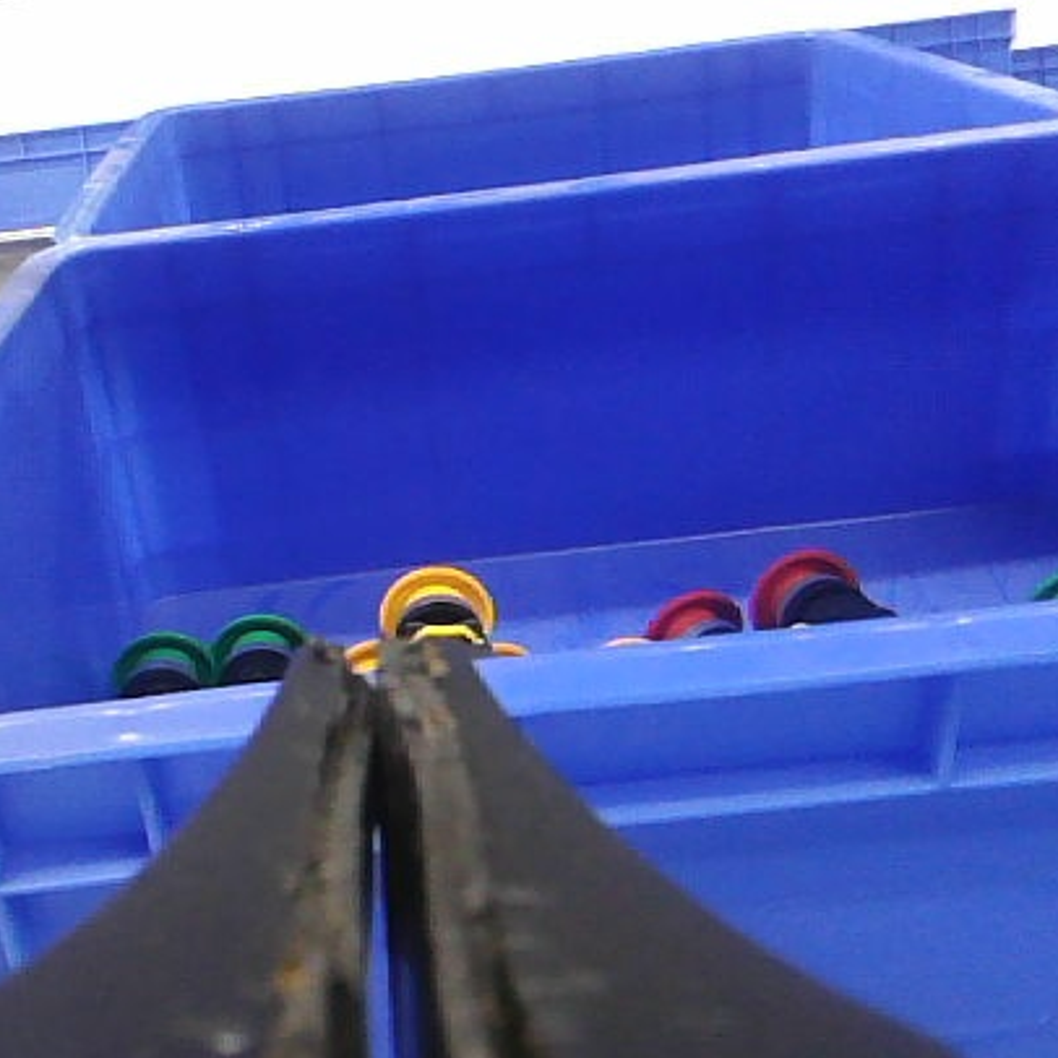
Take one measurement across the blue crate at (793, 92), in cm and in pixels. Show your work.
Physical size ≈ 43.2 cm
Edge pixels: (91, 178), (978, 71)
Apparent size = √((978 − 91)² + (178 − 71)²) = 893 px
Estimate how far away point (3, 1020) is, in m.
0.059
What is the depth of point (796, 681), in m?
0.203
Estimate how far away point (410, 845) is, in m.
0.092
